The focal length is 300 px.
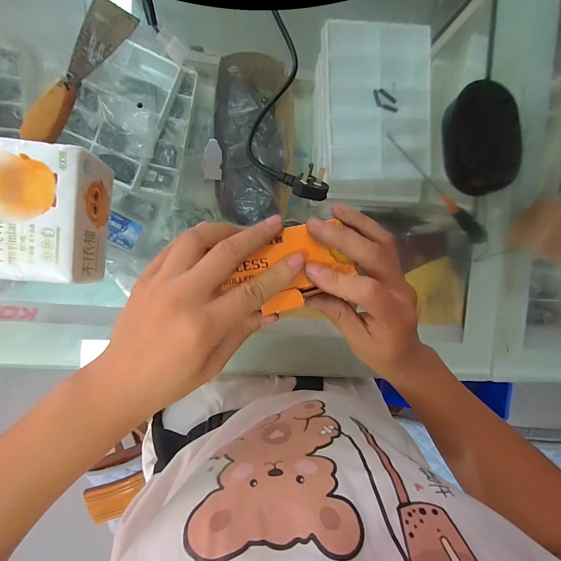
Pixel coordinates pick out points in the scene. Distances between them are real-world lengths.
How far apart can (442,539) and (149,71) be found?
0.716 m

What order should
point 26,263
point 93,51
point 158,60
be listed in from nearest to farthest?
point 26,263 < point 93,51 < point 158,60

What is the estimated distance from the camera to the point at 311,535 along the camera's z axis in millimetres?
152

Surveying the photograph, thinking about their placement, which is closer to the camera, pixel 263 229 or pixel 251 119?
pixel 263 229

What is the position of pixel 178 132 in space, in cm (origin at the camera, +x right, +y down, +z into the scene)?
(-19.2, -27.8, 57.1)

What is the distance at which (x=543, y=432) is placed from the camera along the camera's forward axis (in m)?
0.481

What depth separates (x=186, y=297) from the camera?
0.171 metres

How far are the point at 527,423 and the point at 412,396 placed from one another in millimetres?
1826

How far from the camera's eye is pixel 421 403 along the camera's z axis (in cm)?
25.0

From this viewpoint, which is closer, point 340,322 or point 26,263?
point 340,322

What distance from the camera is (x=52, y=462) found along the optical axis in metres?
0.171

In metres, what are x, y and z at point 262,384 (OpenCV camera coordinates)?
(-0.021, 0.120, 0.349)

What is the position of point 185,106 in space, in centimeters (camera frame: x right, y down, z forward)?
(-18.0, -32.8, 57.4)

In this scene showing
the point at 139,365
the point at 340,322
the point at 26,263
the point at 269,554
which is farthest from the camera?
the point at 26,263

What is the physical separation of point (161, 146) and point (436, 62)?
1.732ft

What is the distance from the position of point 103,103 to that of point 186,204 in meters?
0.209

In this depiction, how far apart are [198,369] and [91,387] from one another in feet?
0.209

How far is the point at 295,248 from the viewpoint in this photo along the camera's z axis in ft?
0.681

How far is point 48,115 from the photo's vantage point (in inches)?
11.54

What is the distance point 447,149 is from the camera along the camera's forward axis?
0.353 meters

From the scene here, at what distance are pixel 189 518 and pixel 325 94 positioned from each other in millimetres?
544

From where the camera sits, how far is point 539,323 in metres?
0.495

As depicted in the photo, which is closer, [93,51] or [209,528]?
[209,528]
